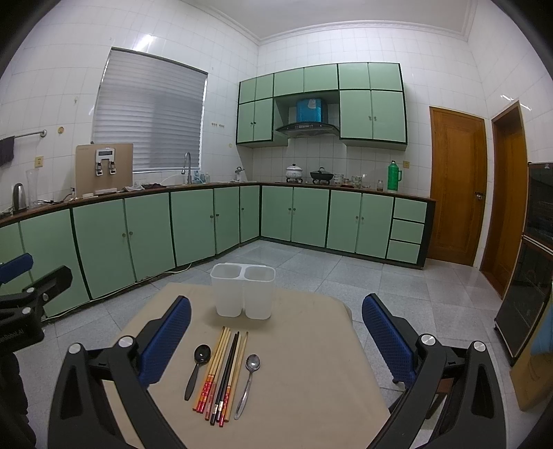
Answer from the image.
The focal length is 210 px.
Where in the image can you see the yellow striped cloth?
No yellow striped cloth in view, so I can't say.

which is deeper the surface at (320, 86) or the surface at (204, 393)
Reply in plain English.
The surface at (320, 86) is the farther one.

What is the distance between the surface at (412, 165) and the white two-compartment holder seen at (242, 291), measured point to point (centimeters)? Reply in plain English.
My estimate is 269.1 cm.

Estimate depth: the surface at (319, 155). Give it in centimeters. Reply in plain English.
I'd say 280.1 cm.

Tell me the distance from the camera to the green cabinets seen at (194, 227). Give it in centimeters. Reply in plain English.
Maybe 189.2 cm.

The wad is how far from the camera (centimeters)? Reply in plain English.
I'd need a view that shows the wad, and this one doesn't.

